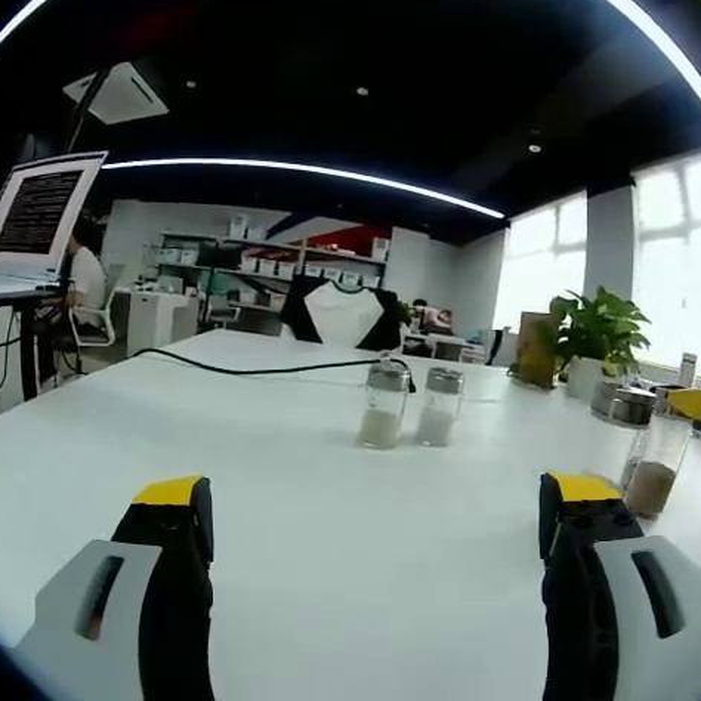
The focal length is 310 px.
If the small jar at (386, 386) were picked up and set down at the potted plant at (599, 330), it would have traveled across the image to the right.
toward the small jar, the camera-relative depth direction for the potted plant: closer
